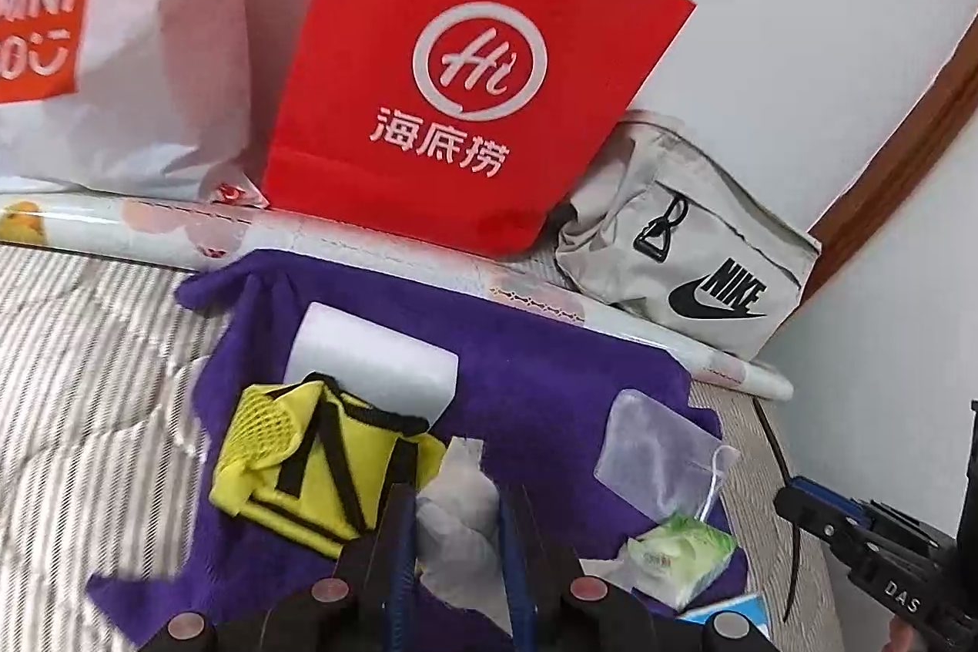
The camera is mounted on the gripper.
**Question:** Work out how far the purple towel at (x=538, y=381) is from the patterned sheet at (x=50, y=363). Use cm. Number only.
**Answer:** 32

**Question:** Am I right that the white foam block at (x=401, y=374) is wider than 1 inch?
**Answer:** Yes.

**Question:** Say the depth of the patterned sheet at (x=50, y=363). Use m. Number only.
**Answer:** 0.19

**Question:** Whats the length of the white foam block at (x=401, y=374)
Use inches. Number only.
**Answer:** 3

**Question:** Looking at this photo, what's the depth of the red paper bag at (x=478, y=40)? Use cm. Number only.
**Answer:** 24

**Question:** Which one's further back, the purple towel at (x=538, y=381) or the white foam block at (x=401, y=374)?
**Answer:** purple towel

